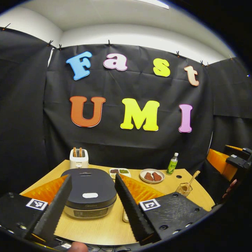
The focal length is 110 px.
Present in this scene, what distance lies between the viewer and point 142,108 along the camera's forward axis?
0.938 m

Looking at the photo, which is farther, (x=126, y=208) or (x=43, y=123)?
(x=43, y=123)

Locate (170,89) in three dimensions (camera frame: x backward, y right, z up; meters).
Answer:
(-0.954, 0.437, 0.381)

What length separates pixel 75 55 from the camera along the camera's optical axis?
78.9 cm

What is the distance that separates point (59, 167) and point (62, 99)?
25.28 inches

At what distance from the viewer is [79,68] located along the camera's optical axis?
81.5 centimetres

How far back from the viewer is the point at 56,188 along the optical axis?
0.081 meters

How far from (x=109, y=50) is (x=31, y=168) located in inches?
55.93

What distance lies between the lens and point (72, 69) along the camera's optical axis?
806mm

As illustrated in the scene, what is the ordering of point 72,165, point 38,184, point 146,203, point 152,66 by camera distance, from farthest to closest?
point 152,66, point 72,165, point 38,184, point 146,203

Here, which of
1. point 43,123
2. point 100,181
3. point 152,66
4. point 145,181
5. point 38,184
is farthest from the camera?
point 152,66

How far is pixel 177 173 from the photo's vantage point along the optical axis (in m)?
0.791

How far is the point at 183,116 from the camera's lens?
0.973 meters

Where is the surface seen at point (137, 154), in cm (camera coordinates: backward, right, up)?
(-95.9, 11.2, -28.5)

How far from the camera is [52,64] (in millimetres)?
747

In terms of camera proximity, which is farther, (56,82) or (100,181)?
(56,82)

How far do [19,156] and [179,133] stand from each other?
54.64 inches

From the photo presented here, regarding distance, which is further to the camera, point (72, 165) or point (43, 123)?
point (43, 123)

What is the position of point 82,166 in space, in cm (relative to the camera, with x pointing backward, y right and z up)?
(-57.4, -24.0, -27.2)

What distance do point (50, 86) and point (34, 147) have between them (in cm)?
64.0

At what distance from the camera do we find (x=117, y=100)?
90.3 cm

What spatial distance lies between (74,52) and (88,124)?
82.7cm

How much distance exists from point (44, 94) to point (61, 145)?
55.5cm
